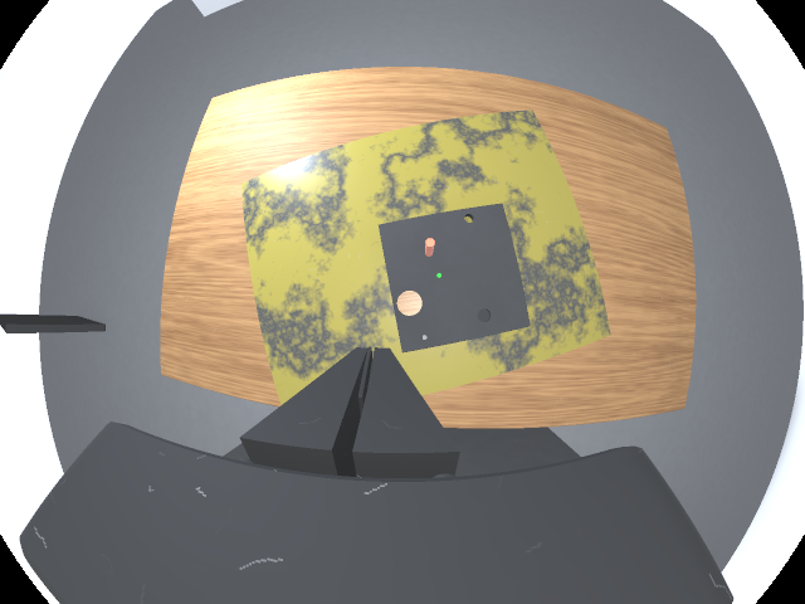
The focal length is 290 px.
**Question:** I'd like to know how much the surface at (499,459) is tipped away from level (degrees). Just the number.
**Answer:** 90

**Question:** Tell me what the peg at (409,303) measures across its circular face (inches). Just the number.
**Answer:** 1.2

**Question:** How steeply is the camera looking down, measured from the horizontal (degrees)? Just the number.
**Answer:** 86

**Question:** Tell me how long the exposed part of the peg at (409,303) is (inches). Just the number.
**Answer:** 1.5

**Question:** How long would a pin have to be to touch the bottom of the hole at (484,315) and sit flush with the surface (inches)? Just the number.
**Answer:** 0.3

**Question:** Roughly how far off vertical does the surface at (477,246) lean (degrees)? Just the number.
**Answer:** 90

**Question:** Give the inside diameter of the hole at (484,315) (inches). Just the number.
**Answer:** 0.8

